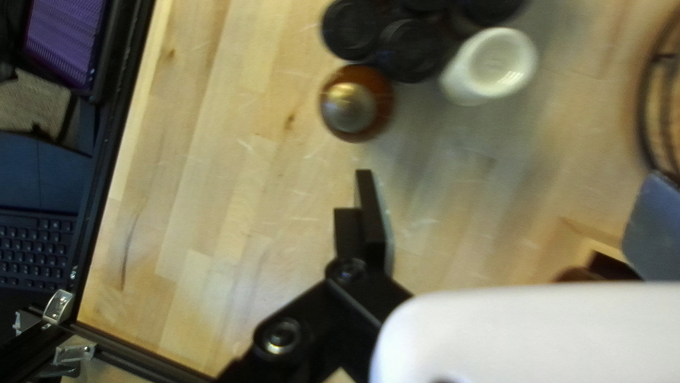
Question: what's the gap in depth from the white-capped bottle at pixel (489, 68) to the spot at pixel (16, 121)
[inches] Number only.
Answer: 44.3

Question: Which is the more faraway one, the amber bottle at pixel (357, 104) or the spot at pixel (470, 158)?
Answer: spot at pixel (470, 158)

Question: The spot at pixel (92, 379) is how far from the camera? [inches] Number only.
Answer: 20.7

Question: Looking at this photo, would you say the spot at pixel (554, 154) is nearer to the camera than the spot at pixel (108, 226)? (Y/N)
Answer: Y.

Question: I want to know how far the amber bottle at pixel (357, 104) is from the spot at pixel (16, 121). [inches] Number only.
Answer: 61.1

